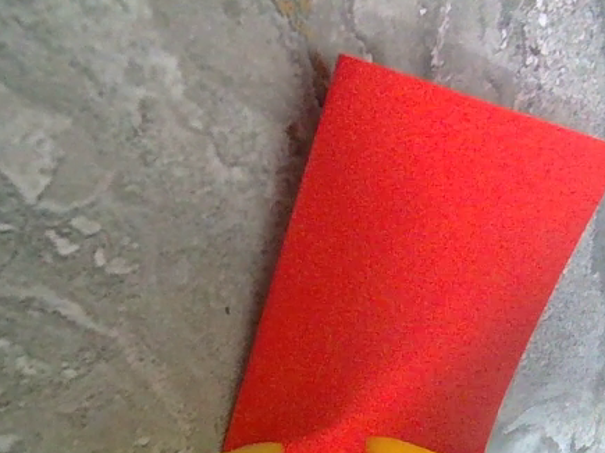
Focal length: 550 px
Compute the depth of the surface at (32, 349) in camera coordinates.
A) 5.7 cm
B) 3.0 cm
A
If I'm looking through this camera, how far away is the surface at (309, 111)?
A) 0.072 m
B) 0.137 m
A
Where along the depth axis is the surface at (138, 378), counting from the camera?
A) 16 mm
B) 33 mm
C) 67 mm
C
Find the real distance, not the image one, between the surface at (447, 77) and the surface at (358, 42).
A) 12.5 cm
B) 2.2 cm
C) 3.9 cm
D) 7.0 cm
B
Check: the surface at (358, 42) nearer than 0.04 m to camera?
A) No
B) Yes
A
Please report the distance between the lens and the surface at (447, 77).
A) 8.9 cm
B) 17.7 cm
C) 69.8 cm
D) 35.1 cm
A
